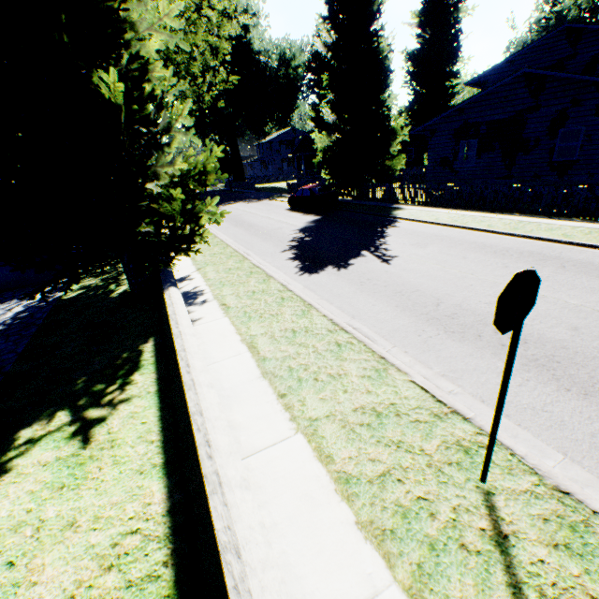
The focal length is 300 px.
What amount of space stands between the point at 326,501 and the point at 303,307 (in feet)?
15.1

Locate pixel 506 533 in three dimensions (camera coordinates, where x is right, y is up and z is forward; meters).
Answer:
(1.87, -2.10, 2.70)

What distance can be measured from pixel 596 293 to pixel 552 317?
179cm

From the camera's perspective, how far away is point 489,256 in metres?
9.43

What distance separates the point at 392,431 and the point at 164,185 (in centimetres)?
887

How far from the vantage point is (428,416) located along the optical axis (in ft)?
13.0

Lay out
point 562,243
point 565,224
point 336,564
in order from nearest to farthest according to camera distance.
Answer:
point 336,564 < point 562,243 < point 565,224

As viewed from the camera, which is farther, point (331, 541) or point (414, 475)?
point (414, 475)

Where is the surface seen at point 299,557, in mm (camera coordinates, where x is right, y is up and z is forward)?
(-4, -2324, 2699)

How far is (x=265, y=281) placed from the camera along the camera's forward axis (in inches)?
364

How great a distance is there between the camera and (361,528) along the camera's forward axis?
2855 mm

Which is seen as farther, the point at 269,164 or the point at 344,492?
the point at 269,164

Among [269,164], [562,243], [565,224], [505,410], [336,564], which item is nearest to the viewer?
[336,564]

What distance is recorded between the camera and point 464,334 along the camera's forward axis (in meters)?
5.75

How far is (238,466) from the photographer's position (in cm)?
280

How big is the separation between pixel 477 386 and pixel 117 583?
4.88m

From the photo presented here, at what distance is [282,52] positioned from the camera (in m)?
40.4

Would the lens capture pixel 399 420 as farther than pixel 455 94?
No

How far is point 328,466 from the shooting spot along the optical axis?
3.46m

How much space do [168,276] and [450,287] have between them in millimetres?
7489

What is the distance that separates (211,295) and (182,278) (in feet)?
7.61

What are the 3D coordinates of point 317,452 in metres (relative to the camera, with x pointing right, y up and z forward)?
(0.22, -1.86, 3.64)

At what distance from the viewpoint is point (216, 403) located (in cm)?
359
